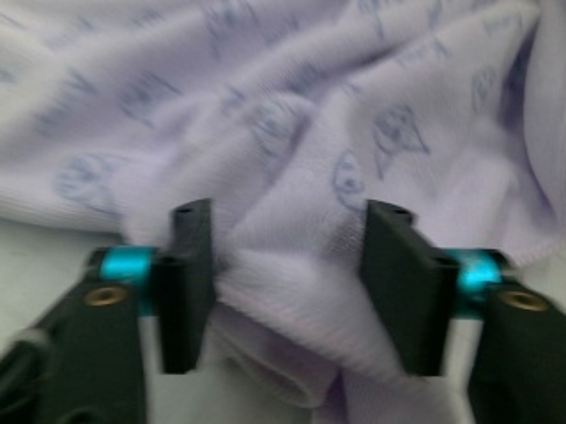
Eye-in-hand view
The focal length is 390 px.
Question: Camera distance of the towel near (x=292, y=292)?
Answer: 10.2 cm

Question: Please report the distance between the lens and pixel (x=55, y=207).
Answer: 11.0 cm

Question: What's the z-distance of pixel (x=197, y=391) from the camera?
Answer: 12.2 cm

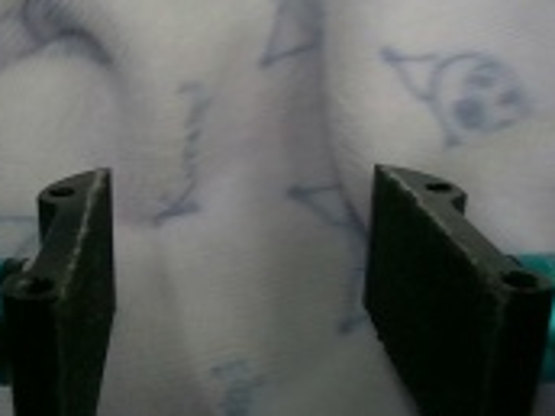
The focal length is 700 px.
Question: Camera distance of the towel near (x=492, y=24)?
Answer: 12.7 cm

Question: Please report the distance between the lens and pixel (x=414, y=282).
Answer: 9.2 cm

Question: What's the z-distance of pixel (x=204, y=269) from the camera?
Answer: 11.6 cm

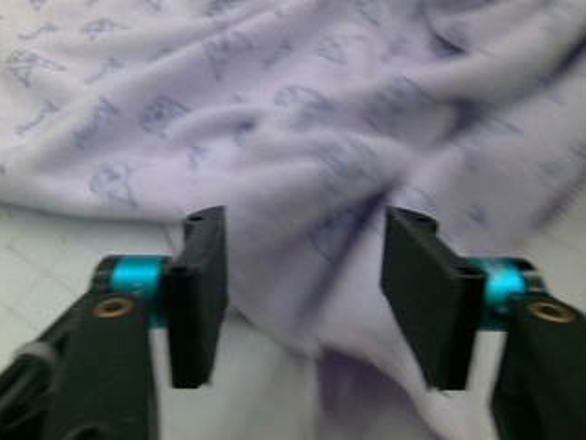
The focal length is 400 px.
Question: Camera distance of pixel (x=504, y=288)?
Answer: 7.9 cm

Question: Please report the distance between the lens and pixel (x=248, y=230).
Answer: 17.7 cm

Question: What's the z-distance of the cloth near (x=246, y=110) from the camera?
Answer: 21.9 cm

